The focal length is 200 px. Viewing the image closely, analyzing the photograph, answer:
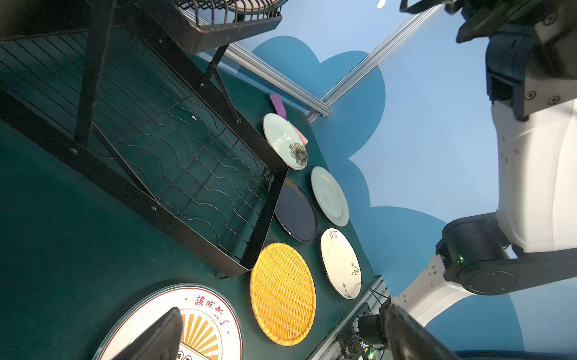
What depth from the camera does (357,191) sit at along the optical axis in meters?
0.86

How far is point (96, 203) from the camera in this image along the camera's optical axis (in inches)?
10.25

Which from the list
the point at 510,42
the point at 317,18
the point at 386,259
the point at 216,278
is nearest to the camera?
the point at 510,42

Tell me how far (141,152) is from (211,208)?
13.6cm

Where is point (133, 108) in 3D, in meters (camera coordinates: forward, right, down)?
(0.337, -0.250, -0.142)

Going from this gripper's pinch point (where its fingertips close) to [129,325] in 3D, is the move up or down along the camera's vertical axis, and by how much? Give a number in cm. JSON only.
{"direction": "down", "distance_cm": 8.3}

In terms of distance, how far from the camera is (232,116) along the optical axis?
1.479 ft

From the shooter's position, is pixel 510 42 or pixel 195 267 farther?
pixel 195 267

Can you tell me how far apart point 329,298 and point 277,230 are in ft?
0.72

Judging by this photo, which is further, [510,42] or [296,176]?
[296,176]

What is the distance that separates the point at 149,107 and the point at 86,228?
21.6cm

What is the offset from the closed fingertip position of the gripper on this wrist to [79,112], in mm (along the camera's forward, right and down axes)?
(93, -187, -127)

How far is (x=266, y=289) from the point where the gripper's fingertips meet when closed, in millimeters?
310

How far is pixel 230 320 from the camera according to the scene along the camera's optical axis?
1.023ft

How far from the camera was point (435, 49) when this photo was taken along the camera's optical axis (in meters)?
0.68

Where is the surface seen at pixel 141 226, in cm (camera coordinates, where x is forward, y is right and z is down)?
(28.6, -20.1, 3.6)

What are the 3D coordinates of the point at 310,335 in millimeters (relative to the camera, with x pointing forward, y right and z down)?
(428, 56, 269)

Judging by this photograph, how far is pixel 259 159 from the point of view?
511 mm

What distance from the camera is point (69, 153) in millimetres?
220

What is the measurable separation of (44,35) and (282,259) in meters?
0.49

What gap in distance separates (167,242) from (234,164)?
0.684 feet

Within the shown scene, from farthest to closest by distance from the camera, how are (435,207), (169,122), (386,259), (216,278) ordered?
(386,259) > (435,207) > (169,122) > (216,278)

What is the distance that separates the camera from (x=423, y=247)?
72.1 centimetres

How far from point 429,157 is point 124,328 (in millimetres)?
877

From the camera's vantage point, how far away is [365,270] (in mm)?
739

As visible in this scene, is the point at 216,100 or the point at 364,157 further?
the point at 364,157

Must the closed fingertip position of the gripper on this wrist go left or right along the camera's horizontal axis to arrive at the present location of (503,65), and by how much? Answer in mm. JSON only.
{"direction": "right", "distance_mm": 185}
